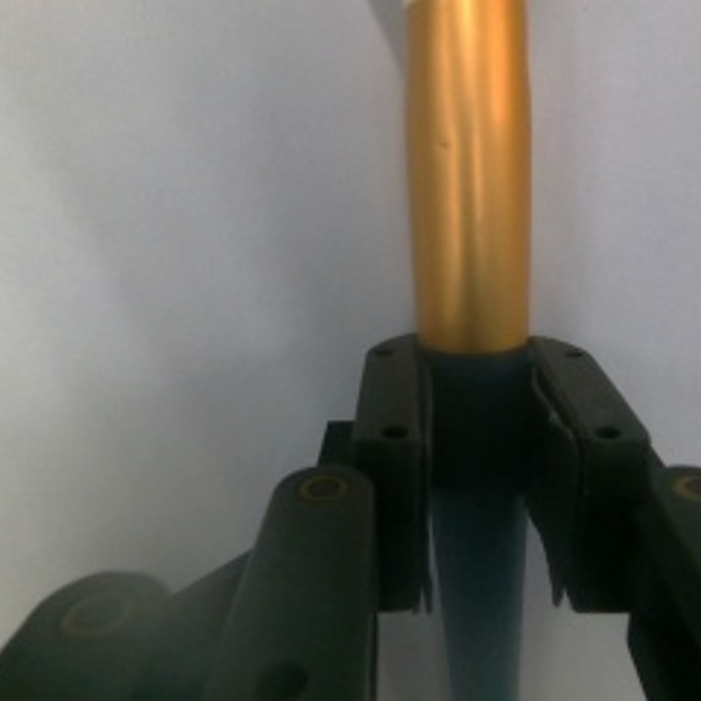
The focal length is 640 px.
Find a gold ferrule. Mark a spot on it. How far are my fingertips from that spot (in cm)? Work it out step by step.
Where the fingertips would meet: pixel (467, 386), depth ≈ 11.2 cm
Gold ferrule: pixel (465, 97), depth ≈ 6.9 cm
Forward = object depth - fingertip depth = 6.9 - 11.2 = -4.3 cm
Right of the fingertips ≈ -0.4 cm
Down from the fingertips ≈ -3.4 cm
Distance = √(forward² + right² + down²) = √((-4.3)² + (-0.4)² + (-3.4)²) = 5.5 cm
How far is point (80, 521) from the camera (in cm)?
11.4
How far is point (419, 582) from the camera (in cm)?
7.0
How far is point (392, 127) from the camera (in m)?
0.098
